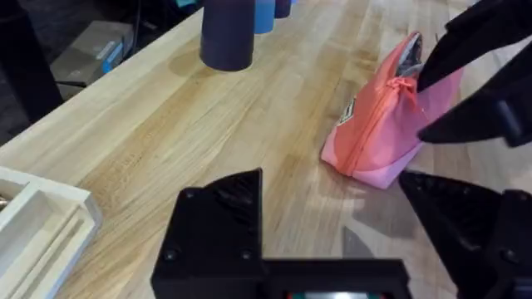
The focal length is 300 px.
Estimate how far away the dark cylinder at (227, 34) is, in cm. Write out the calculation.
Actual size ≈ 6.8 cm
Edges: (202, 34), (253, 36)
Size in pixels = √((253 - 202)² + (36 - 34)²) = 51 px
Depth = focal length · actual size / size in pixels = 300 · 6.8 / 51 = 40.0 cm
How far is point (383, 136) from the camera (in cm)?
27.9
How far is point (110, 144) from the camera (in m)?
0.302
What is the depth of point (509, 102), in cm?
19.1
